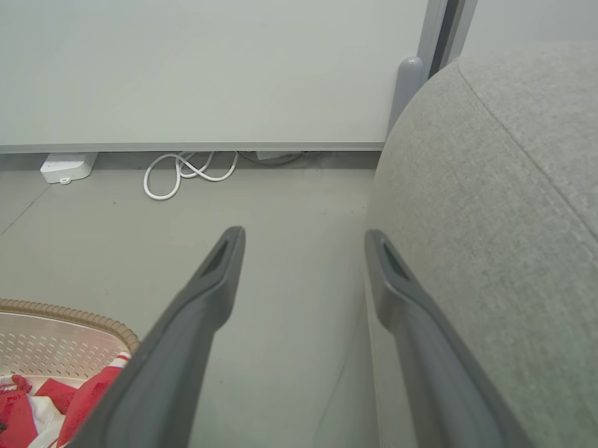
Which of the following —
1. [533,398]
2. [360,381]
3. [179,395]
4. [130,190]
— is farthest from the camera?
[130,190]

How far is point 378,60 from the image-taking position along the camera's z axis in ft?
1.657

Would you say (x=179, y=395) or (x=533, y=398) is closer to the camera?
(x=179, y=395)

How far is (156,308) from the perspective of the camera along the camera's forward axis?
0.459 m

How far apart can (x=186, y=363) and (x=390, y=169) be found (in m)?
0.227

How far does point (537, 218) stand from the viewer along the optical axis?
0.115 m

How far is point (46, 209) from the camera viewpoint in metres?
0.618

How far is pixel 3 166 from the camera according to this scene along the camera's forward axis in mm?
732

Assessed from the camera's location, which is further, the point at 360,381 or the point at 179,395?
the point at 360,381

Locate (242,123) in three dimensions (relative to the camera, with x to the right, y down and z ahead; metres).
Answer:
(-0.111, -0.196, 0.596)

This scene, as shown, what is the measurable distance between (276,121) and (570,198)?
0.537 m

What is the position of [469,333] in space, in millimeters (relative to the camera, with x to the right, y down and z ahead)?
(71, 46, 124)

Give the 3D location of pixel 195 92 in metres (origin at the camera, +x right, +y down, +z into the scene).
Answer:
(-0.189, -0.239, 0.555)

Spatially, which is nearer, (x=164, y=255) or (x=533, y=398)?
(x=533, y=398)

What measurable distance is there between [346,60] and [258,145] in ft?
0.766

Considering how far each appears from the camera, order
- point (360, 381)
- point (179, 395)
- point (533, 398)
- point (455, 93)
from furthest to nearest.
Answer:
point (360, 381), point (455, 93), point (533, 398), point (179, 395)

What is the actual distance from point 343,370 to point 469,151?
0.326 m

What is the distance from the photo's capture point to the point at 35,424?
0.290 m

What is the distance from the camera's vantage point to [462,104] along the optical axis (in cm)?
19.0

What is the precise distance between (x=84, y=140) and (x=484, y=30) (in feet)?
2.530

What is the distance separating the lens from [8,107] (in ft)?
1.912

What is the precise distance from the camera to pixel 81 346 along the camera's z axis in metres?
0.307
